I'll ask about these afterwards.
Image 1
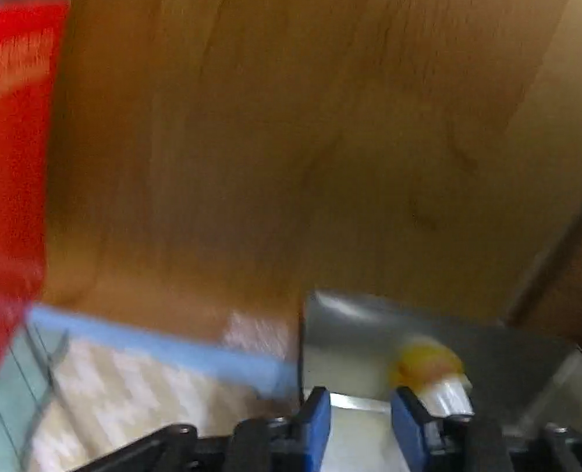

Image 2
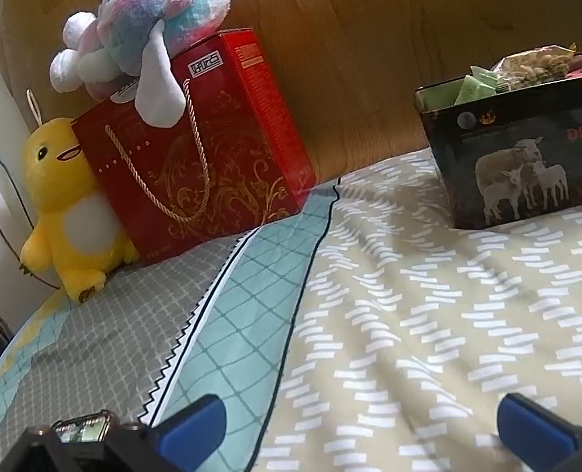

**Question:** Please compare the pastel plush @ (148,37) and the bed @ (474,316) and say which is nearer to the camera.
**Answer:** The bed

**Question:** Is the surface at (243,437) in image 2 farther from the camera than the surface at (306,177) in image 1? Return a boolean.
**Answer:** False

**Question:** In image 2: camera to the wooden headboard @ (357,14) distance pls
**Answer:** Roughly 0.406 meters

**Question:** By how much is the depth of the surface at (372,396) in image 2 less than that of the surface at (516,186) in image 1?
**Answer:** 0.089 meters

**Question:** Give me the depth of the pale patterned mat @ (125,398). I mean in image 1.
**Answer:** Roughly 0.201 meters

